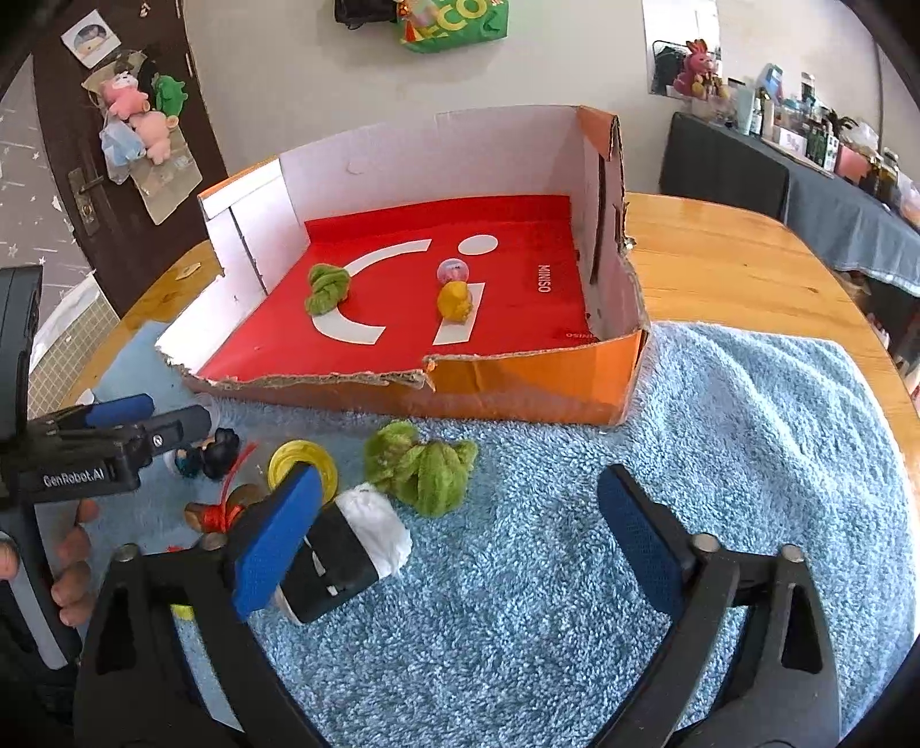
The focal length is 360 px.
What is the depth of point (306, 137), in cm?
111.0
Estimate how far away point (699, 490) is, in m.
0.115
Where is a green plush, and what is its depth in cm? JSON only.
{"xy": [429, 476], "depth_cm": 11.7}
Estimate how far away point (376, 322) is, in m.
0.222
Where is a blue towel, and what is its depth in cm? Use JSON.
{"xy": [516, 627], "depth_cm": 9.7}
